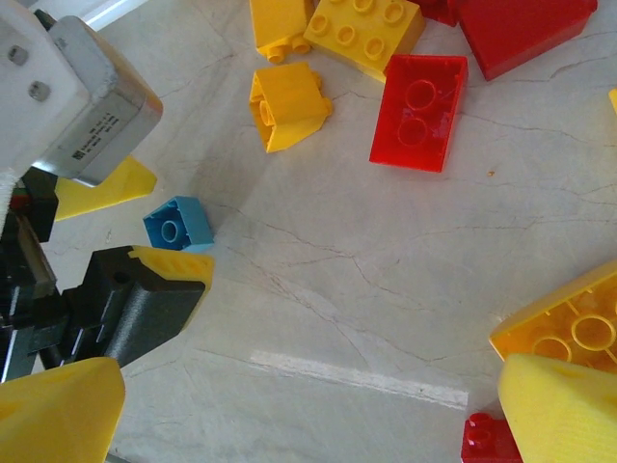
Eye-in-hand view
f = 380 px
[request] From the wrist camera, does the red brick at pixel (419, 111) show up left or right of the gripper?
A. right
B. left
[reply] A
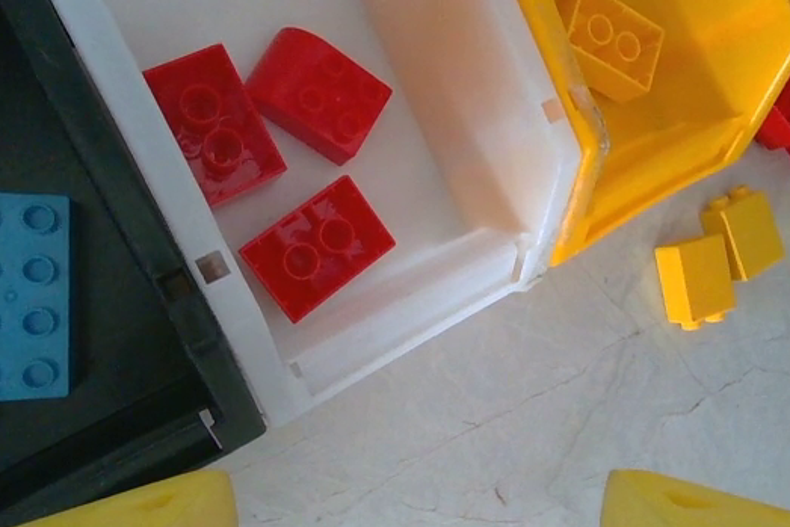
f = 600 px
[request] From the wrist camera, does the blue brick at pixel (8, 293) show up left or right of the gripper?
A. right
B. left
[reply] B
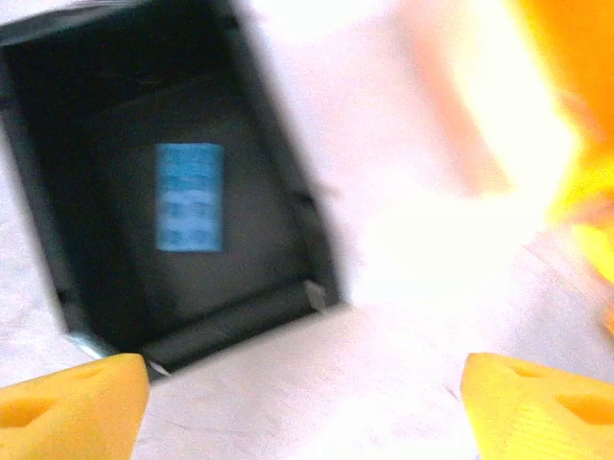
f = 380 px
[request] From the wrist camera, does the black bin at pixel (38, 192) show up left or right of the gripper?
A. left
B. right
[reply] A
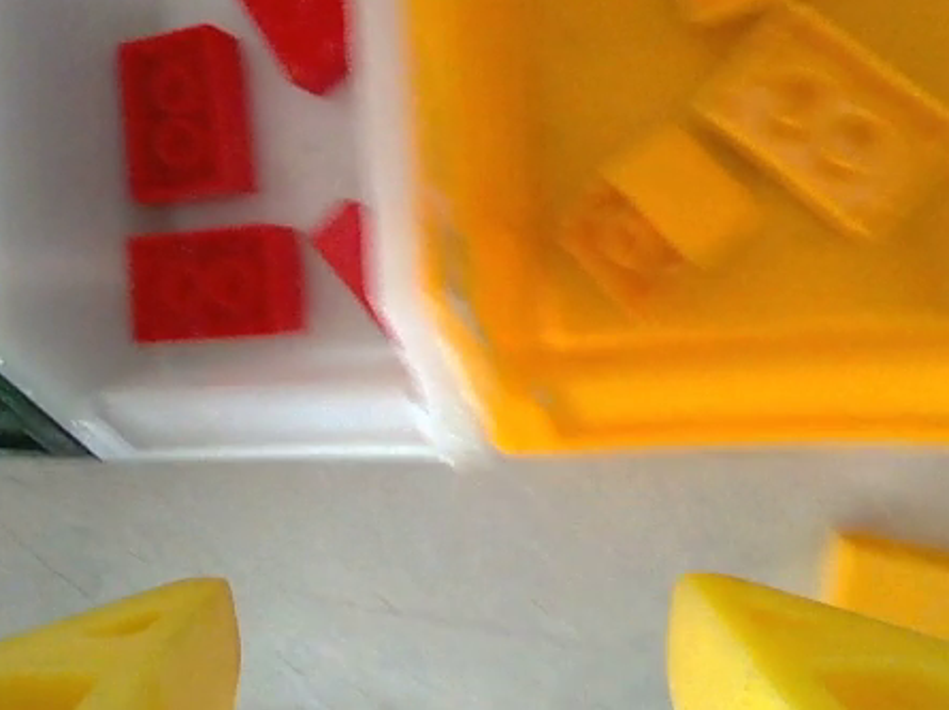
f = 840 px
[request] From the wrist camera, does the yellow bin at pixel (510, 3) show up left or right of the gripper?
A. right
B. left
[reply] A
